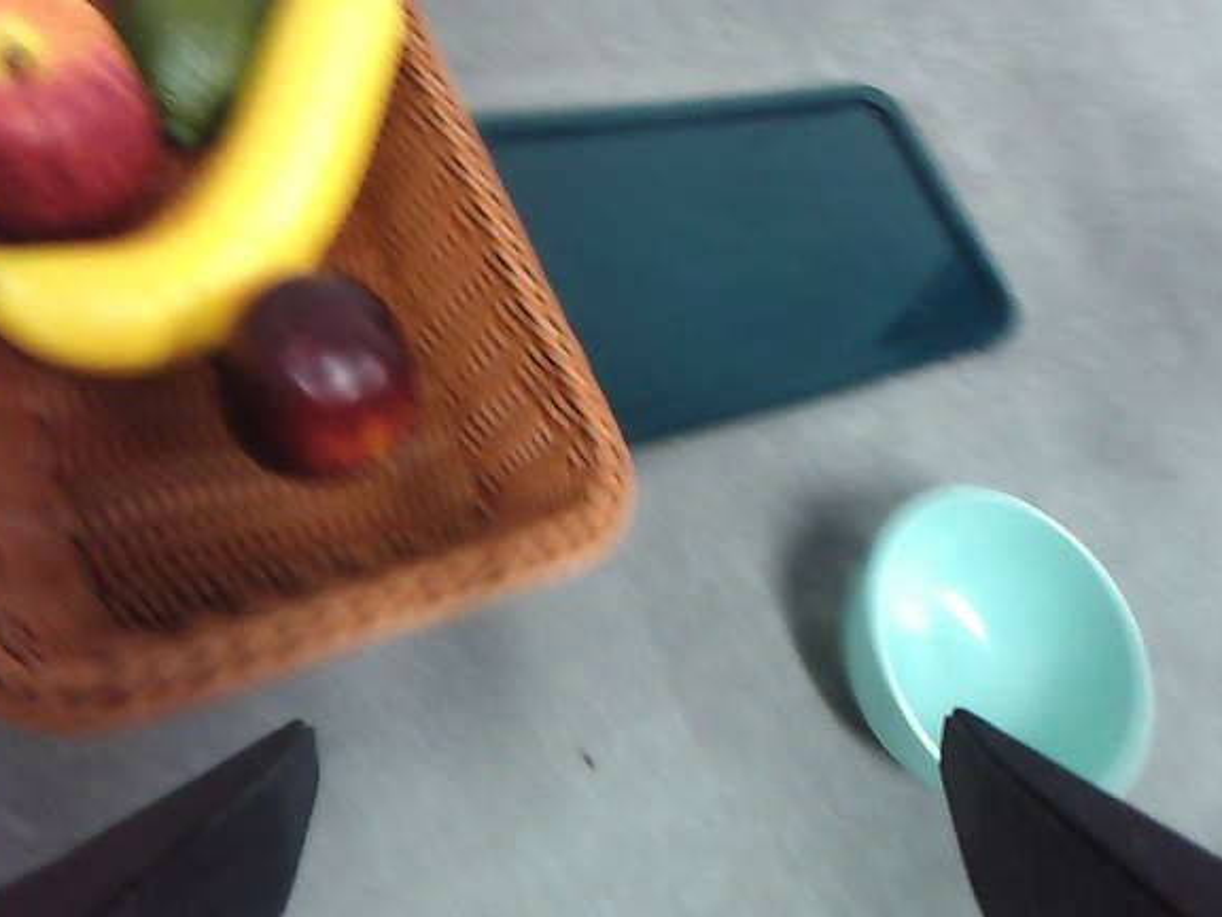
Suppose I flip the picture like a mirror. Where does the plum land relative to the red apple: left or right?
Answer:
left
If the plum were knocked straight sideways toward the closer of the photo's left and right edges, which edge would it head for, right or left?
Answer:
left
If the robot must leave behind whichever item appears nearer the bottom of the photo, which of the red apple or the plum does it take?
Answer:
the red apple
